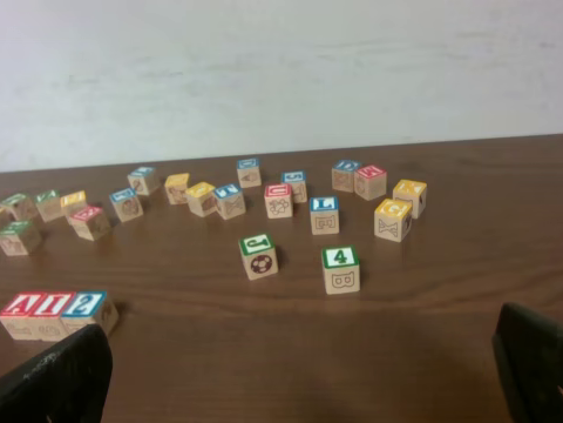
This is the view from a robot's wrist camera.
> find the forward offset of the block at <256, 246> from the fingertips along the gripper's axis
24.5 centimeters
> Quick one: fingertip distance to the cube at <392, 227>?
31.0 centimeters
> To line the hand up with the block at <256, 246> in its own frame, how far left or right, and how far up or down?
3.5 centimeters left / 11.1 centimeters down
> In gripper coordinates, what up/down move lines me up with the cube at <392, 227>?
10.6 centimeters down
